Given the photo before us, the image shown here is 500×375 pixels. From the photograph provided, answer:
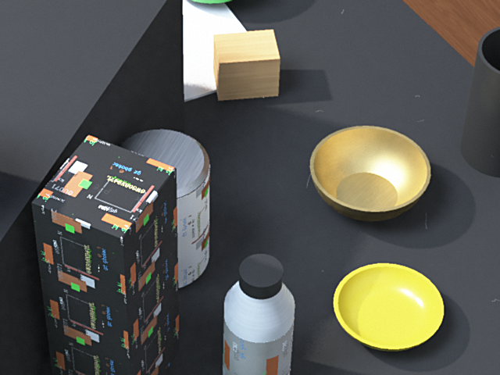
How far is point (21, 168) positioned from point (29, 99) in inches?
2.69

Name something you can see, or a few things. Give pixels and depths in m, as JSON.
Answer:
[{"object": "block", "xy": [246, 65], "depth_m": 1.245}, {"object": "box", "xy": [109, 262], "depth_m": 0.921}]

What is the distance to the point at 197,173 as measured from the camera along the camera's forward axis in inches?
41.59

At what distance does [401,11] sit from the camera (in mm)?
1367

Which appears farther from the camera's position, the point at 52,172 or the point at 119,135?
the point at 119,135

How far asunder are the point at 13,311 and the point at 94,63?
7.55 inches

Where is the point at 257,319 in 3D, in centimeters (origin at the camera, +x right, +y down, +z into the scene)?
(0.5, 9.0, 98.8)

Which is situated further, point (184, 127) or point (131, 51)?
point (184, 127)

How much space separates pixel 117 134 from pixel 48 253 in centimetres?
16.1

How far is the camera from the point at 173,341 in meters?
1.06

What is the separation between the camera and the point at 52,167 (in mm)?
976

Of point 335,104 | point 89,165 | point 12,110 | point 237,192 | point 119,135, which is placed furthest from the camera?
point 335,104

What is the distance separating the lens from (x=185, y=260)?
3.603 feet

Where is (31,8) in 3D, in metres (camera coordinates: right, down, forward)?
(-0.165, -0.135, 1.090)

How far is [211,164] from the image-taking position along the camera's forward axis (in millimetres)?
1219

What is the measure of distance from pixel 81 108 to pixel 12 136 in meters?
0.05

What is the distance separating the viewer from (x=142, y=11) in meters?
1.09

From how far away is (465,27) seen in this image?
262.6 centimetres
